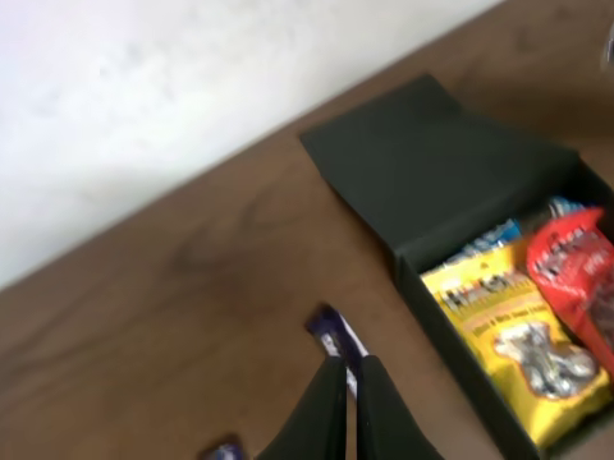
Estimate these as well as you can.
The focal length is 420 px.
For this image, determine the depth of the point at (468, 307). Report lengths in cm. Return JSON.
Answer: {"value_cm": 33.6}
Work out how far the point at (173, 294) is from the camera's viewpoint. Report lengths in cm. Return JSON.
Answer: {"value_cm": 45.6}
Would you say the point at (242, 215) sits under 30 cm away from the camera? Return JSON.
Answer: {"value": false}
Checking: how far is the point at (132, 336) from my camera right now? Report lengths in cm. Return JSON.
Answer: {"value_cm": 44.1}
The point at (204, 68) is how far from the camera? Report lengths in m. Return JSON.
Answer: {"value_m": 0.482}
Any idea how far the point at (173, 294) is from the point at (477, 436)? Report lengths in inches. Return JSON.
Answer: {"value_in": 12.9}
